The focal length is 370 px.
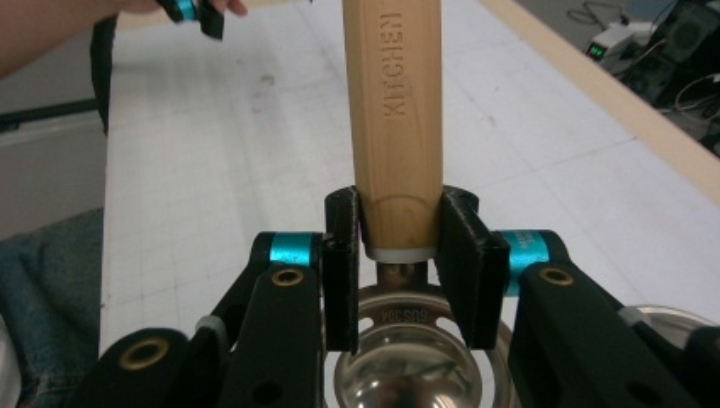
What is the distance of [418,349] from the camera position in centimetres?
9.5

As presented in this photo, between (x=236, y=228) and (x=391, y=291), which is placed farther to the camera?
(x=236, y=228)

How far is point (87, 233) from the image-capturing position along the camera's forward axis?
1.252 feet

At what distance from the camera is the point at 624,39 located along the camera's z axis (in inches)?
59.93

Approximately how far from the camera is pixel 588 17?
1874 millimetres

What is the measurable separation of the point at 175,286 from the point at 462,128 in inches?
11.82

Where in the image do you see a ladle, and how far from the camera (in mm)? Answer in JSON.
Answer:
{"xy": [394, 128], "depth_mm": 87}

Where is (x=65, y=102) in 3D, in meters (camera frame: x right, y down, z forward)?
(-1.175, -0.402, 1.462)

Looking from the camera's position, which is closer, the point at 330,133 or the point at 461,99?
the point at 330,133

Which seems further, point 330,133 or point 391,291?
point 330,133

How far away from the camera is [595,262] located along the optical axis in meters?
0.289

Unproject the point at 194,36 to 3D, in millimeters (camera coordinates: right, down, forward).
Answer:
(-215, -217, 477)

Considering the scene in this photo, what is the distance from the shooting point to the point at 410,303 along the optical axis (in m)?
0.093

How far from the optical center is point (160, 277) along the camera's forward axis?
0.277m

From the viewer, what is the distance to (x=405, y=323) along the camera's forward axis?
0.094m

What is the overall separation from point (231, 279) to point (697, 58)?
5.550 feet

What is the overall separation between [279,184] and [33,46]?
24.8 cm

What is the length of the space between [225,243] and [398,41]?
25.1 centimetres
